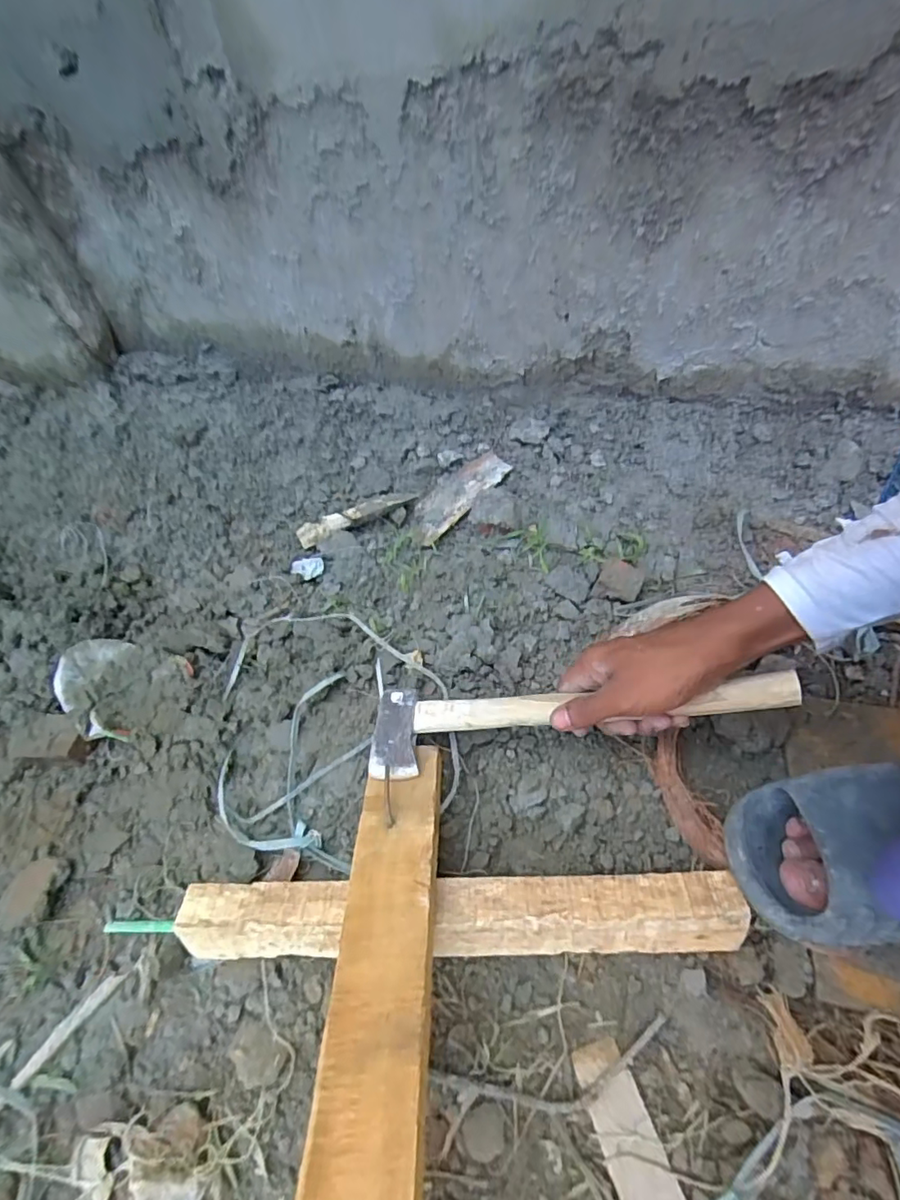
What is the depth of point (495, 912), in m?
0.371
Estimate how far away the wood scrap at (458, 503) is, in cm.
72.4
